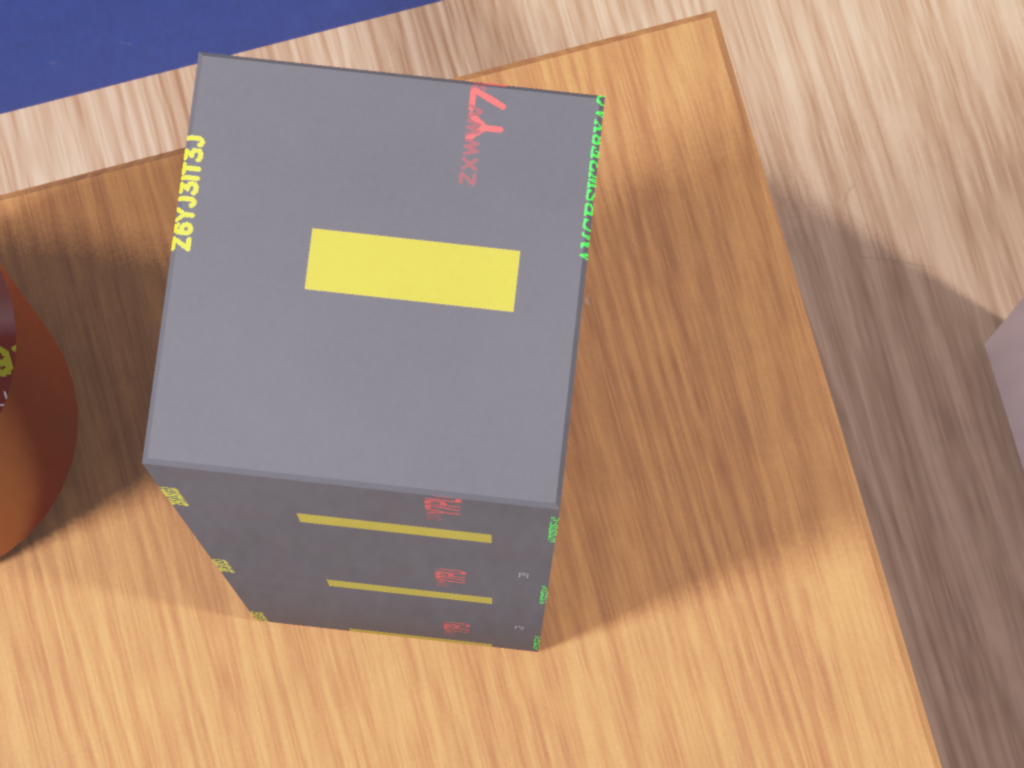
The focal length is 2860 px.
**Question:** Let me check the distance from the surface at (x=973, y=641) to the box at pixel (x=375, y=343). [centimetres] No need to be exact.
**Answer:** Taking depth into account, the surface at (x=973, y=641) and the box at pixel (x=375, y=343) are 92 cm apart.

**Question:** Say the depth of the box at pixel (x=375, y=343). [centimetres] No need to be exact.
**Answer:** From where the picture was taken, the box at pixel (x=375, y=343) is about 44 cm away.

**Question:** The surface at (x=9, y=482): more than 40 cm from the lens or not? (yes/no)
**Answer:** Yes

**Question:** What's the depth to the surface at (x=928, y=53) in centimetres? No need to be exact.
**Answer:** The camera is separated from the surface at (x=928, y=53) by 137 cm.

